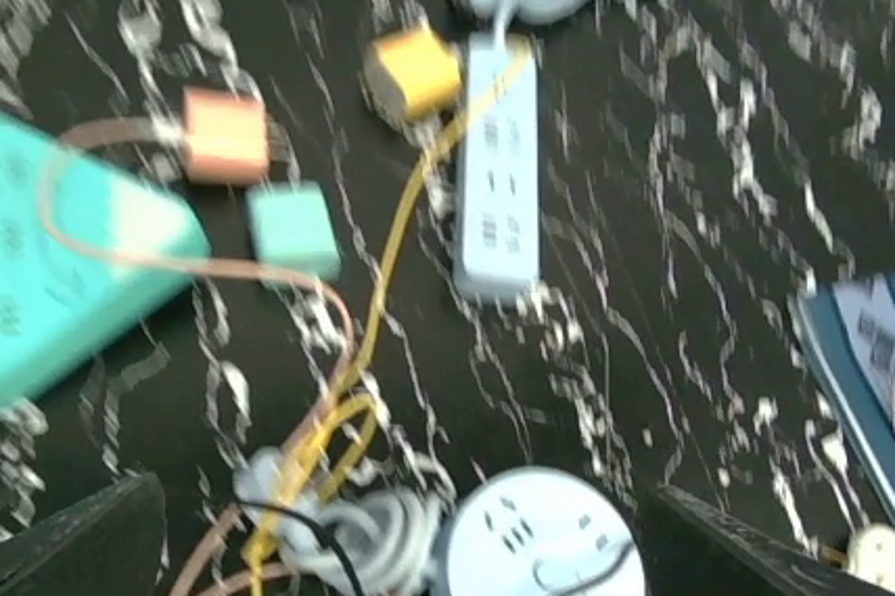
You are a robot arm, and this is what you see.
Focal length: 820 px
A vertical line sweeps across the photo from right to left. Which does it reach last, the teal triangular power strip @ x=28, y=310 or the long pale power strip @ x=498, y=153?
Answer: the teal triangular power strip
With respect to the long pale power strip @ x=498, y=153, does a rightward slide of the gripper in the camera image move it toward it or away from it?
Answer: toward it
